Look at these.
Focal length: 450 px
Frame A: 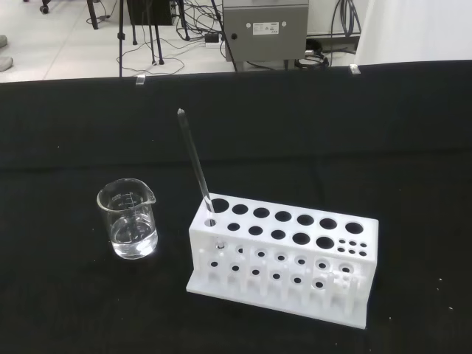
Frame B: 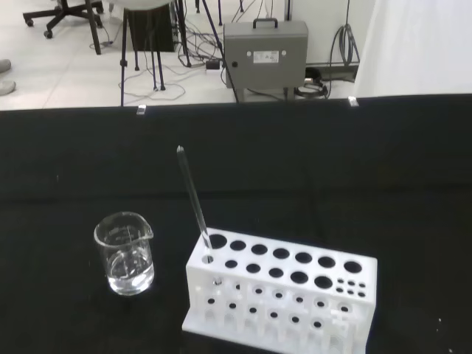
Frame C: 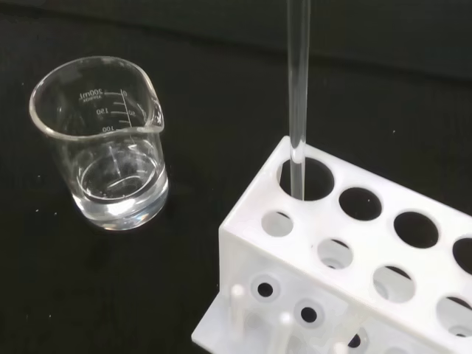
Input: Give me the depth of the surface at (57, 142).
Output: Approximately 9.5 in.
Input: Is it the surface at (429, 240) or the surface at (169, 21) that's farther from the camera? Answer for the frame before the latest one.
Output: The surface at (169, 21).
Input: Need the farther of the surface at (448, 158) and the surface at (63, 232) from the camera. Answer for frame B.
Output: The surface at (448, 158).
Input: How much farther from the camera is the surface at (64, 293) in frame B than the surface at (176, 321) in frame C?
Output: 14.1 in.
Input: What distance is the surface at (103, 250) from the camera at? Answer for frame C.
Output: Approximately 12.0 in.
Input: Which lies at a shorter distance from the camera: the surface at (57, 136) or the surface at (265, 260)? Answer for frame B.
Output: The surface at (265, 260).
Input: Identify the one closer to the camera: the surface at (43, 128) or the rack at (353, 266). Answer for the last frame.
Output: The rack at (353, 266).
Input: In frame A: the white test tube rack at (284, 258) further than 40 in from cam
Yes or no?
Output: No.
